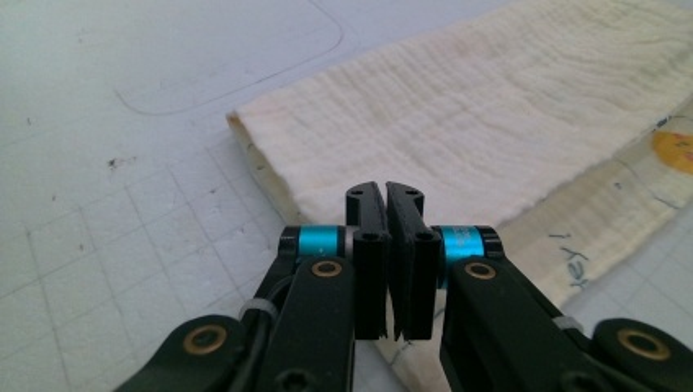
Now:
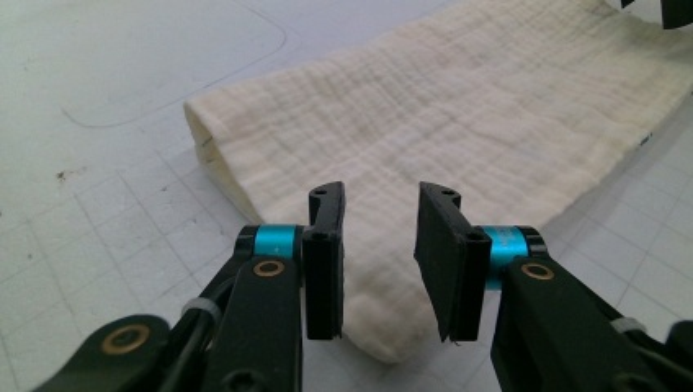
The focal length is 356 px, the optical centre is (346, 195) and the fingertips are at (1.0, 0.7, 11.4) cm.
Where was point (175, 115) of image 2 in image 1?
[226, 109]
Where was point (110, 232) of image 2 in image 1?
[158, 231]
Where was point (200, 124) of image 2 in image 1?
[244, 132]
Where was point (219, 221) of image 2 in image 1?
[265, 233]
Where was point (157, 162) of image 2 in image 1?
[207, 160]
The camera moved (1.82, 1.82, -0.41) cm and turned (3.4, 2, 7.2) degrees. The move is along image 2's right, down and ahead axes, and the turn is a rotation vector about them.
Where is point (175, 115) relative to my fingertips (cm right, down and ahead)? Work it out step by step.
In image 1: (226, 109)
Lens distortion: small
With the camera's turn undone = (226, 109) rotated by (-3.4, -2, -7.2) degrees = (205, 146)
Parallax in y = 146 − 115 = 31 px
Pixels from centre = 146 − 195 = -49 px
Depth = (focal length × move down − pixels from centre × move ahead) ÷ parallax = (356 × 1.82 − (-49) × (-0.41)) ÷ 31 = (647.92 − 20.09) ÷ 31 = 627.83 ÷ 31 = 20.3 cm
Right of the camera = (x − centre x) × depth ÷ focal length = (175 − 346) × 20.3 ÷ 356 = -9.8 cm
Down from the camera = (y − centre y) × depth ÷ focal length = (115 − 195) × 20.3 ÷ 356 = -4.6 cm
Offset = (right, down, depth) − fingertips = (-9.8, -4.6, 20.3) − (1.0, 0.7, 11.4) = (-10.8, -5.3, 8.9) cm
Is that point where the fingertips would close? no
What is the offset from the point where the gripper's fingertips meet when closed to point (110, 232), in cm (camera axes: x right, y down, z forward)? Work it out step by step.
In image 1: (158, 231)
Lens distortion: small
With the camera's turn undone = (158, 231) rotated by (-3.4, -2, -7.2) degrees = (147, 278)
Parallax in y = 278 − 232 = 46 px
Pixels from centre = 278 − 195 = 83 px
Depth = (focal length × move down − pixels from centre × move ahead) ÷ parallax = (356 × 1.82 − 83 × (-0.41)) ÷ 46 = (647.92 − (-34.03)) ÷ 46 = 681.95 ÷ 46 = 14.8 cm
Right of the camera = (x − centre x) × depth ÷ focal length = (110 − 346) × 14.8 ÷ 356 = -9.8 cm
Down from the camera = (y − centre y) × depth ÷ focal length = (232 − 195) × 14.8 ÷ 356 = 1.5 cm
Offset = (right, down, depth) − fingertips = (-9.8, 1.5, 14.8) − (1.0, 0.7, 11.4) = (-10.8, 0.8, 3.4) cm
Is that point where the fingertips would close? no
